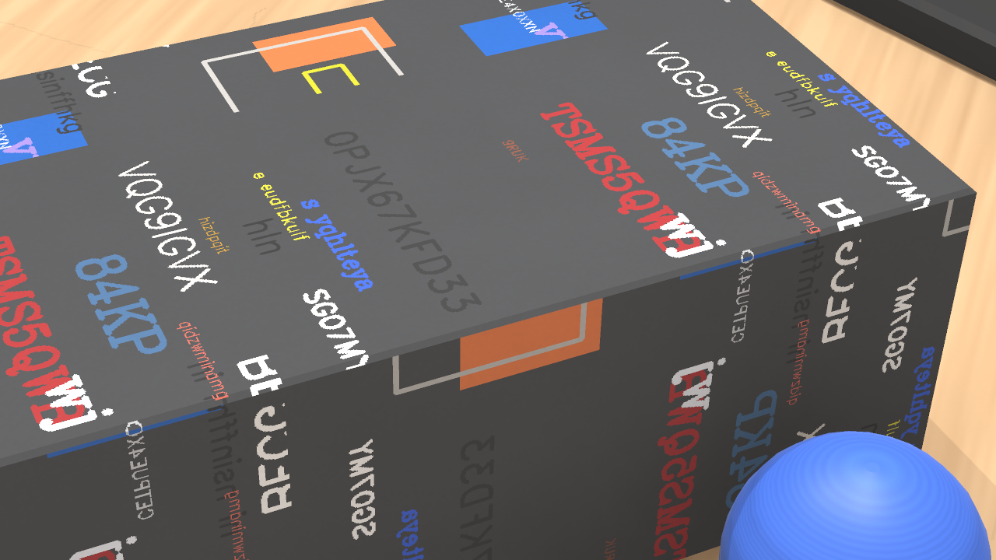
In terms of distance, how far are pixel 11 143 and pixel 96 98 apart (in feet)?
0.061

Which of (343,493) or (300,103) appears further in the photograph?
(300,103)

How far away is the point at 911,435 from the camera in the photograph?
0.331m

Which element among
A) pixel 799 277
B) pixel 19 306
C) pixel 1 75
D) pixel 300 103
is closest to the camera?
pixel 19 306

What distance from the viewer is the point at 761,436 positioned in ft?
1.025

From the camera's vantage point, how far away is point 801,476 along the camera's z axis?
0.283m

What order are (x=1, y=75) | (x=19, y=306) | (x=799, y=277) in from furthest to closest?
(x=1, y=75), (x=799, y=277), (x=19, y=306)

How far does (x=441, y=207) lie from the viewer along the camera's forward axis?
29.3 cm

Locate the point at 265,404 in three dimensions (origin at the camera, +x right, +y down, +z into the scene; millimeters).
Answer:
(-33, 18, 259)

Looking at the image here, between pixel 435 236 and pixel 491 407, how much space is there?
0.029m

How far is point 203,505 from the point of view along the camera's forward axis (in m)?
0.265

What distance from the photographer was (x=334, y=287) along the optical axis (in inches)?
10.87

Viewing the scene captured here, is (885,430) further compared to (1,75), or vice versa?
(1,75)

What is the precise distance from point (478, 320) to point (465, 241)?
0.020 meters

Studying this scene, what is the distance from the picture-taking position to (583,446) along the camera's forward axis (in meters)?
0.294

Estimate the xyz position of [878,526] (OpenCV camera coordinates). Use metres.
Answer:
(0.057, 0.037, 0.274)

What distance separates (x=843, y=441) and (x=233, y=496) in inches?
3.75

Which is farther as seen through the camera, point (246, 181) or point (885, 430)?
point (885, 430)

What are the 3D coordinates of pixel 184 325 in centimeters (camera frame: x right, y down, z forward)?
(-4.6, 0.7, 26.8)

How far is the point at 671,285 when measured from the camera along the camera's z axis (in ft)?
0.923

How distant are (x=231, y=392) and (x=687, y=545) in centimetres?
10.0

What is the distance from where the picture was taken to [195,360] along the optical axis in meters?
0.262
